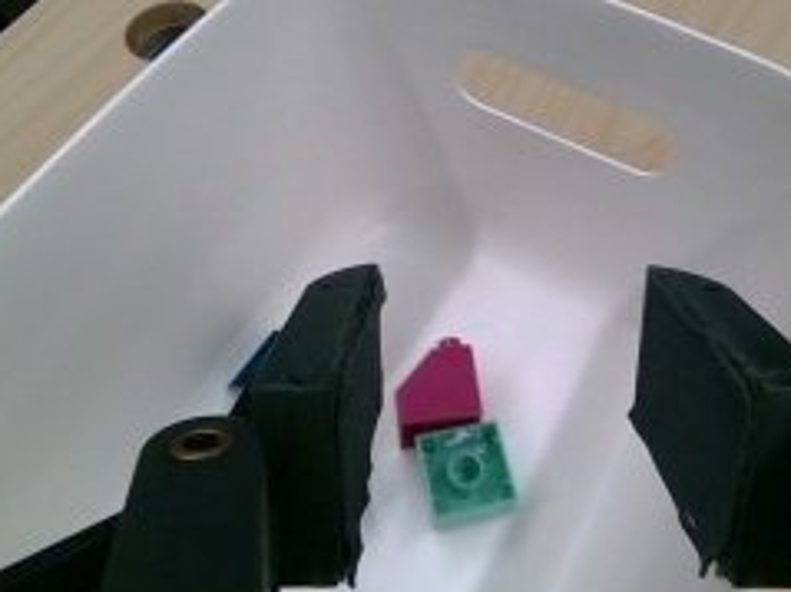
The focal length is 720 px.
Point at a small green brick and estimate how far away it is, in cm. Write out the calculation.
Pixel: (461, 451)
Endpoints: (456, 429), (478, 516)
Apparent size = √((478 − 456)² + (516 − 429)²) = 90 px
Real size ≈ 3.2 cm
Depth = focal length × real size ÷ apparent size = 720 × 3.2 ÷ 90 = 25.6 cm
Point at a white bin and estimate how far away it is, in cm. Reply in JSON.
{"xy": [296, 157], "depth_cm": 27.0}
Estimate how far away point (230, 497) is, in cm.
6.2
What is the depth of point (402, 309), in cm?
31.7
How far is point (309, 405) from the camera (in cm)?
7.2
